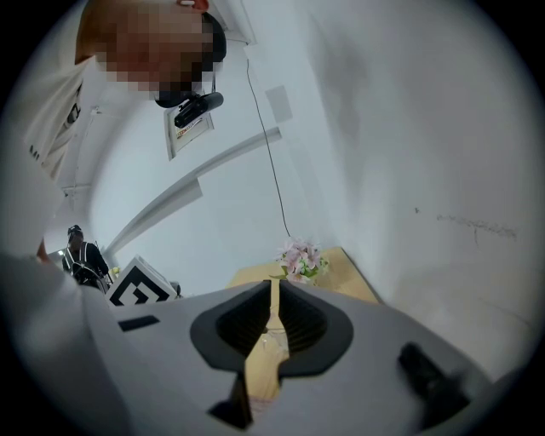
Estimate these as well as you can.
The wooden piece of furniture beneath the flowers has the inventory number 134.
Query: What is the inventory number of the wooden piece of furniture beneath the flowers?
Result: 134
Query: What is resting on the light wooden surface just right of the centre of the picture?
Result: Pink flowers
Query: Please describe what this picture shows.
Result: A fisheye view from a gripper shows a white-walled room with a bunch of pink flowers on a light wooden surface, a black-and-white patterned marker at the left, and people nearby.
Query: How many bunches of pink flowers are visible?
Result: One
Query: What's the spatial distance between pixel (202,261) and pixel (233,180), in cm? A rough figure will do.
Result: 82 centimetres
Query: Measure the straight-line distance from the point near (300,261) to pixel (324,108). (in cm) A rough figure will do.
Result: 44 centimetres
